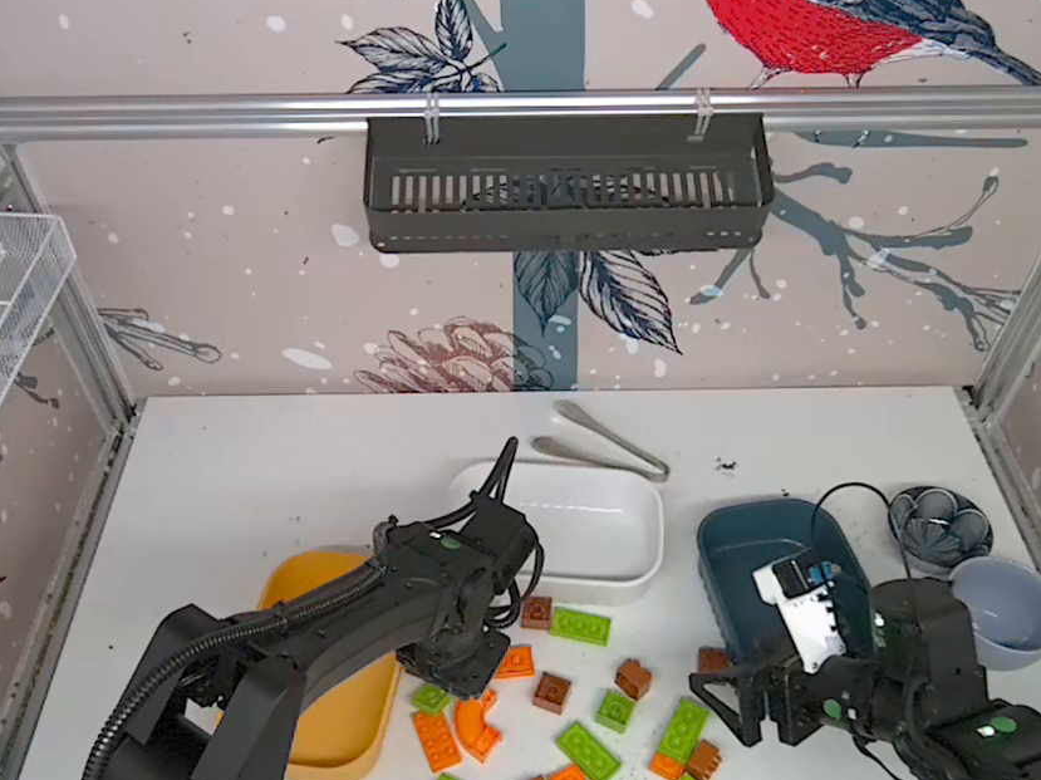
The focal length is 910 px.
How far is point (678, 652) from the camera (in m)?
0.996
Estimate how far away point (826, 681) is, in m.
0.726
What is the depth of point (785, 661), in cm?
73.6
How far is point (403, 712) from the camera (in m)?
0.947
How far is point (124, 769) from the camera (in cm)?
50.7
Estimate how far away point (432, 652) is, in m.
0.802
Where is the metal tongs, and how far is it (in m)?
(593, 440), 1.214 m
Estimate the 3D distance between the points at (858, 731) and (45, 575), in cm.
94.2
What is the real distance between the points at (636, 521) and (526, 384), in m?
0.293
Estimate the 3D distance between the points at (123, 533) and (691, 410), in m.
0.741
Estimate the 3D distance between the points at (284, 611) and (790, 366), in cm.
93.9
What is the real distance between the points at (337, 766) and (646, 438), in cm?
58.9
